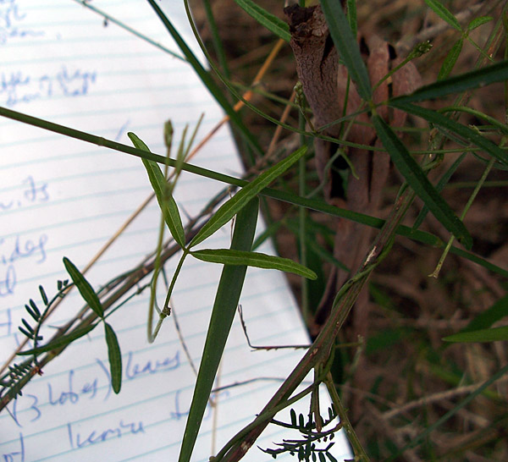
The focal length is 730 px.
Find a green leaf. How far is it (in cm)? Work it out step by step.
Pixel: (219, 327)
Opposite edges: (184, 461), (255, 197)
Size in pixels = √((255 - 184)² + (461 - 197)²) = 273 px
Actual size ≈ 8.1 cm
Depth = focal length · actual size / size in pixels = 730 · 8.1 / 273 = 21.7 cm
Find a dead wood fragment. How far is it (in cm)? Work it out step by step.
Pixel: (366, 164)
Opposite edges: (318, 8), (359, 411)
Size in pixels = √((359 - 318)² + (411 - 8)²) = 405 px
Actual size ≈ 13.3 cm
Depth = focal length · actual size / size in pixels = 730 · 13.3 / 405 = 24.0 cm
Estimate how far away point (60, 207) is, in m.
0.310
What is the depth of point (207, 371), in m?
0.212
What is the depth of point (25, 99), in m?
0.320
